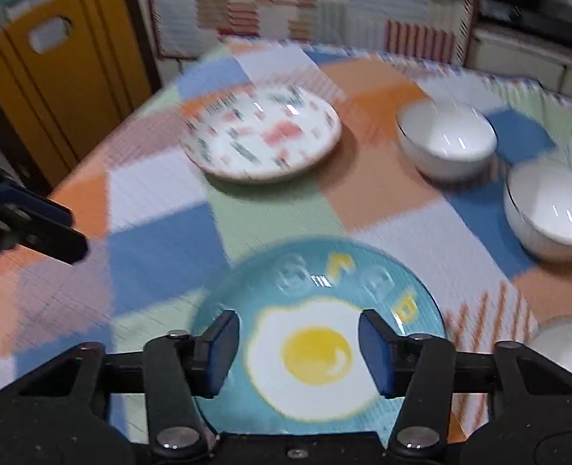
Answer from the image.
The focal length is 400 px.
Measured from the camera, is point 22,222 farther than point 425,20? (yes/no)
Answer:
No
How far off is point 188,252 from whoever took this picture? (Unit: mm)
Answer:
405
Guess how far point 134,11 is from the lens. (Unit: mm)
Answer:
691
